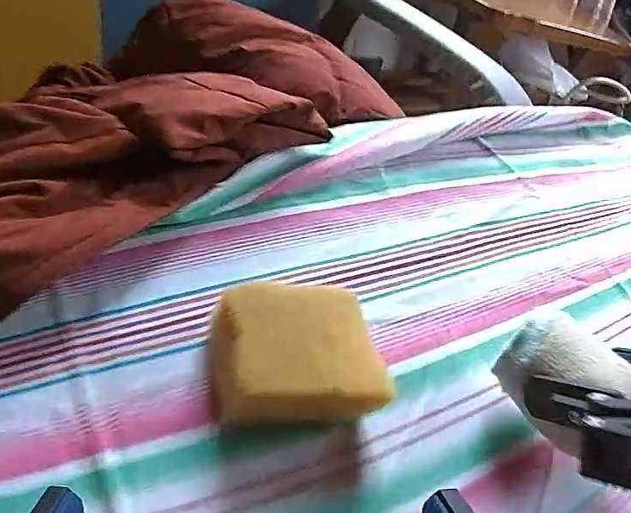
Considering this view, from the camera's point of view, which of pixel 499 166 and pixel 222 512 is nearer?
pixel 222 512

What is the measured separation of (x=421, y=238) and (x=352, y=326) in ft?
0.40

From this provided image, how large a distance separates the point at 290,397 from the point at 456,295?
14.1 centimetres

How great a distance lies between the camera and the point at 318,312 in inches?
8.69

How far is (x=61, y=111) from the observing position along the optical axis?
0.835 feet

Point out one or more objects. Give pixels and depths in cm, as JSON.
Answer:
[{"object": "crumpled rust-red cloth", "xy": [82, 153], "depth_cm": 25.7}, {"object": "sock", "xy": [573, 351], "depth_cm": 21.2}, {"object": "yellow sponge", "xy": [297, 355], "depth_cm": 20.3}]

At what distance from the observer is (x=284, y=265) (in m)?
0.28

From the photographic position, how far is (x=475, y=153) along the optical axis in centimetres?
41.9

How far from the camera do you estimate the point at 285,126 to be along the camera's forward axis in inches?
13.02

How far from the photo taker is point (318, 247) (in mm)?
299

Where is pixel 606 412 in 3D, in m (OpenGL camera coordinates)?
(0.105, -0.050, -0.163)

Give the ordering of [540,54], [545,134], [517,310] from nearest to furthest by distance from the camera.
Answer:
[517,310] < [545,134] < [540,54]

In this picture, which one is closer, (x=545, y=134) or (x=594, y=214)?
(x=594, y=214)

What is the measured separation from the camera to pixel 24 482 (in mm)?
168

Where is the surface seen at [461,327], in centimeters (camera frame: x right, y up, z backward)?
(8.0, -3.6, -28.0)

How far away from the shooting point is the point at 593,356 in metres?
0.21

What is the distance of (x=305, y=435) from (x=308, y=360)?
0.04 meters

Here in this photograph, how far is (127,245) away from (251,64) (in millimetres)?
291
